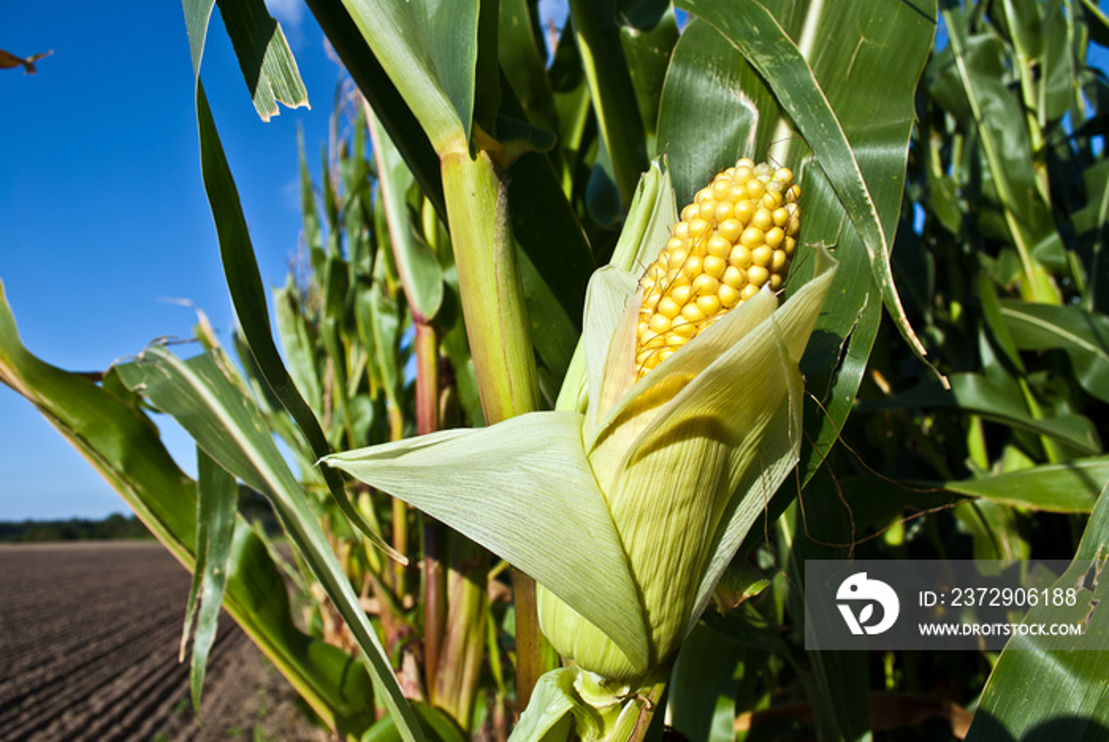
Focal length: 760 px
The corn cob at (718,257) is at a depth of 282 mm.
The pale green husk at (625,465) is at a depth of 273 mm.
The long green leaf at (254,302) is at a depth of 309 mm.
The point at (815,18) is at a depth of 413 mm.
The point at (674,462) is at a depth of 270 mm.
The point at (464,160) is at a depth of 314 mm.
